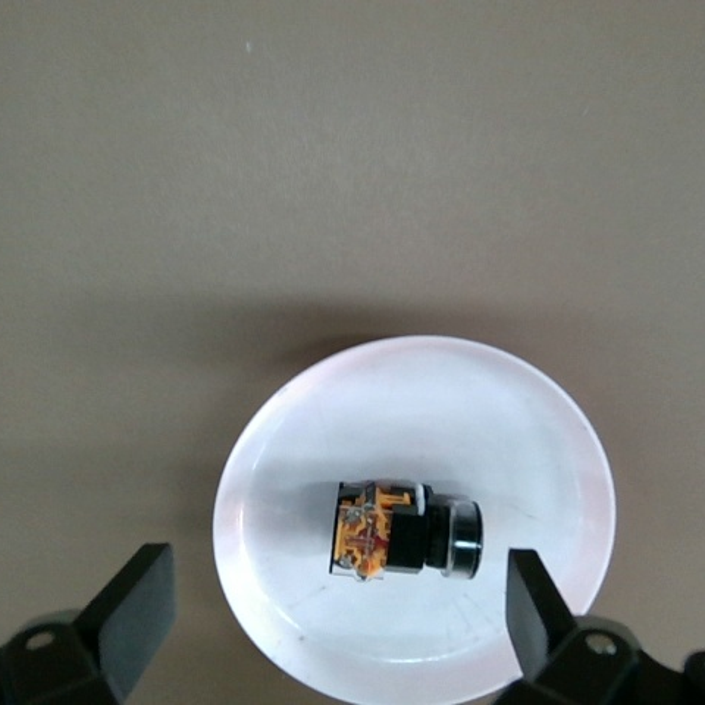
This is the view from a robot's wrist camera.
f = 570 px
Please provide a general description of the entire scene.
A round, pale plate rests on a plain greyish-brown surface, holding a single small component with a black body and a clear section revealing orange parts. Two dark gripper fingers are visible at the lower left and lower right of the view. Soft shadows fall across the surface around the plate.
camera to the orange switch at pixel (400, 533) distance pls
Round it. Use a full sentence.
Measured from the camera, the orange switch at pixel (400, 533) is 10 in away.
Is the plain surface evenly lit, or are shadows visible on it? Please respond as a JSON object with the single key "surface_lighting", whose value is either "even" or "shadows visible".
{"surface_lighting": "shadows visible"}
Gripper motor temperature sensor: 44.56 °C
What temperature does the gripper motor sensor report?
44.56 °C
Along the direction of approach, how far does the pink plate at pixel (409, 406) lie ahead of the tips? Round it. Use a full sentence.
Along the gripper's pointing direction, the pink plate at pixel (409, 406) lies ahead of the fingertips by 4 in.
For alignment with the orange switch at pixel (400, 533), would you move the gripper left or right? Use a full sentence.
To line up with the orange switch at pixel (400, 533), the gripper must shift right.
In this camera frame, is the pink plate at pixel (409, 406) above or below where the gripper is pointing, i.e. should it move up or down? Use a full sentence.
The gripper, to aim squarely at the pink plate at pixel (409, 406), must move in the image up.
